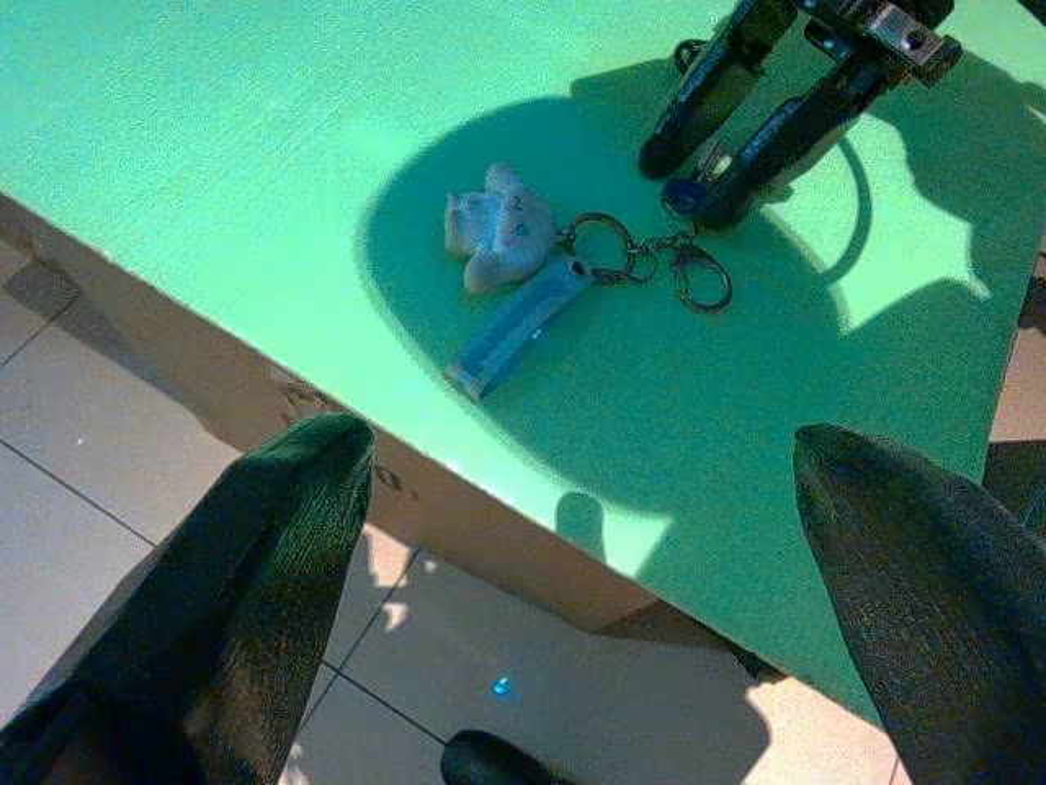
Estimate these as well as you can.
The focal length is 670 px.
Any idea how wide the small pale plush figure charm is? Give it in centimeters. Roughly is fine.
4 centimetres.

